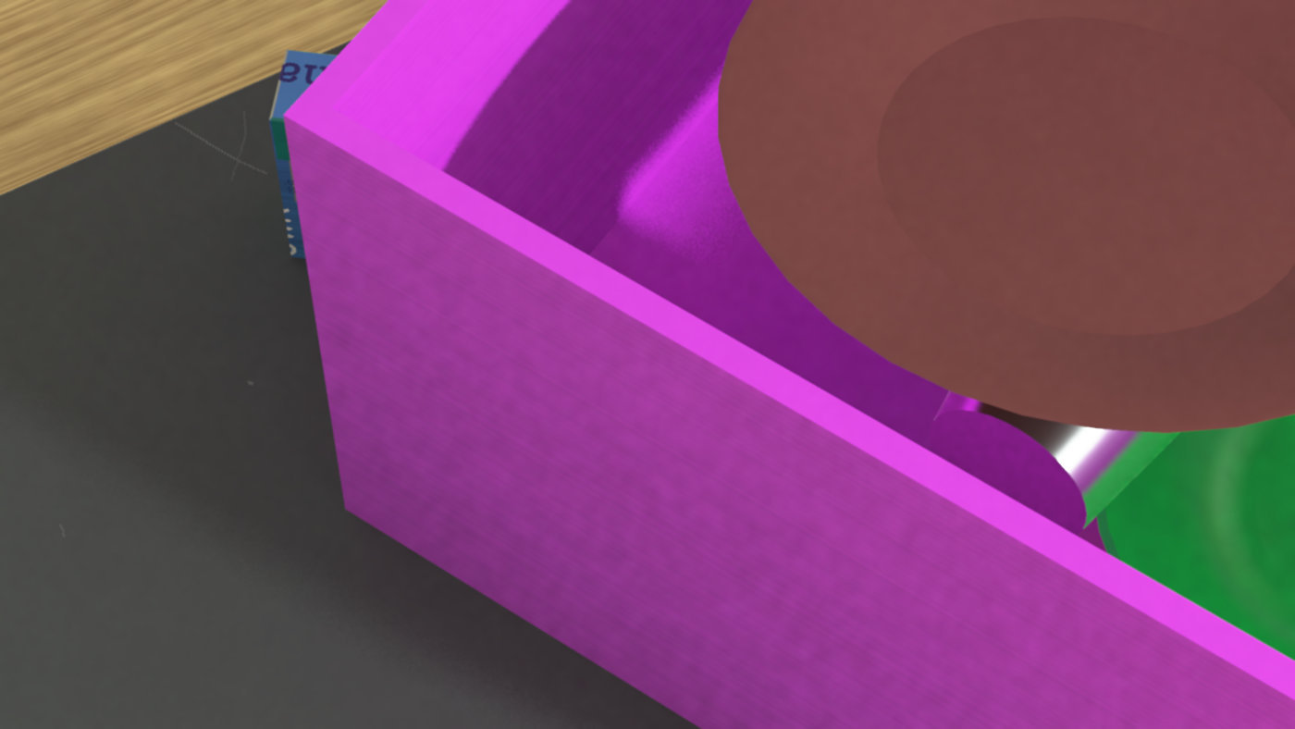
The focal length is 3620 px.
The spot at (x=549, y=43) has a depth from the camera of 111.8 centimetres.
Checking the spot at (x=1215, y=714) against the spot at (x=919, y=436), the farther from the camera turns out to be the spot at (x=919, y=436).
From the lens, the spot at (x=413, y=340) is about 106.5 centimetres away.
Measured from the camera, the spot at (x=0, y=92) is 215.7 centimetres away.
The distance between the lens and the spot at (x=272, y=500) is 119.5 centimetres.
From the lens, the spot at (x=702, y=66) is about 124.5 centimetres away.
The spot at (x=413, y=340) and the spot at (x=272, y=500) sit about 15.0 centimetres from each other.
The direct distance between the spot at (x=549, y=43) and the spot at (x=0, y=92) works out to 110.0 centimetres.
